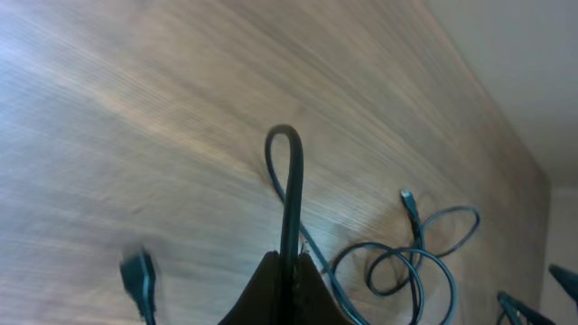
In camera coordinates, the spot at pixel (481, 65) has a depth of five hundred fifty-one millimetres.
Between the spot at pixel (341, 107) and the spot at pixel (417, 140), the one that lies farther from the camera is the spot at pixel (417, 140).
The spot at pixel (481, 65) and the spot at pixel (562, 137) sit about three hundred eighteen millimetres from each other.
Between the spot at pixel (73, 23) and the spot at pixel (562, 137), the one lying at greater depth is the spot at pixel (562, 137).
